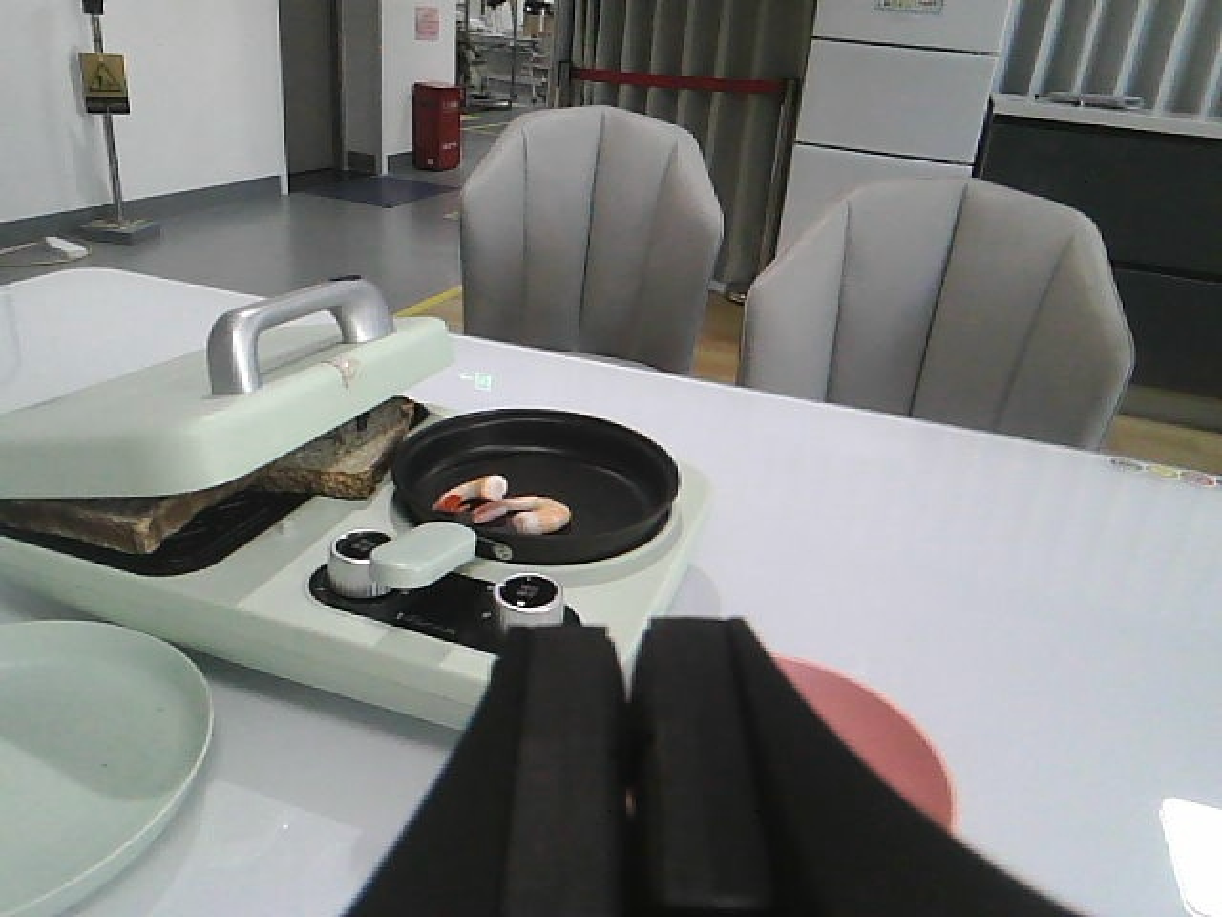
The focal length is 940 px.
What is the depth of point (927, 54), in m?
2.921
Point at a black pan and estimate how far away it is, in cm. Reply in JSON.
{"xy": [613, 476], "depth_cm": 58.8}
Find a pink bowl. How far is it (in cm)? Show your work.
Position in the image: (860, 715)
Opposite edges: (803, 661), (953, 802)
Span in pixels = sqrt((953 - 803)^2 + (802 - 661)^2) = 206 px
True span ≈ 8.6 cm
Depth = focal length * true span / span in pixels = 940 * 8.6 / 206 = 39.2 cm
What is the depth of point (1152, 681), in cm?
53.8
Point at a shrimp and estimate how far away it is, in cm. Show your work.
Position in the image: (537, 514)
Opposite edges: (472, 514), (569, 514)
Span in pixels = 569 - 472 = 97 px
True span ≈ 5.3 cm
Depth = focal length * true span / span in pixels = 940 * 5.3 / 97 = 51.4 cm
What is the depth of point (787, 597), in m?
0.584
